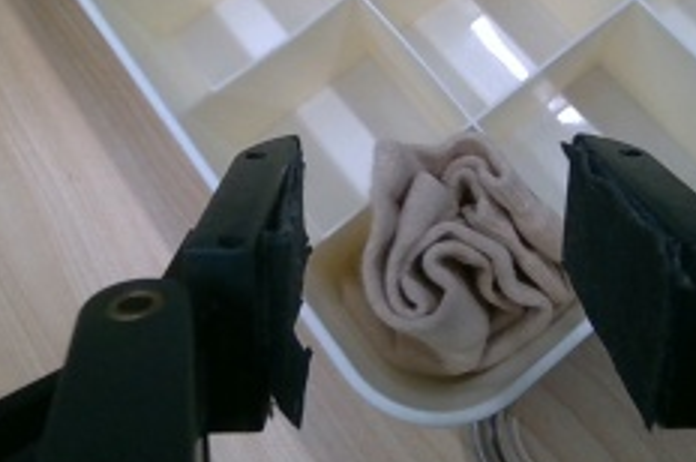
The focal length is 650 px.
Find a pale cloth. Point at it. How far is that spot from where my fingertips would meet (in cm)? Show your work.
Where the fingertips would meet: at (431, 178), depth ≈ 11.2 cm
Pale cloth: at (466, 286), depth ≈ 16.4 cm
Ahead = object depth − fingertip depth = 16.4 − 11.2 = 5.2 cm
Right of the fingertips ≈ 1.3 cm
Down from the fingertips ≈ 3.0 cm
Total distance = √(ahead² + right² + down²) = √(5.2² + 1.3² + 3.0²) = 6.1 cm
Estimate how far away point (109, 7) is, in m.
0.209
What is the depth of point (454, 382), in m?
0.162
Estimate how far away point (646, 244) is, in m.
0.074
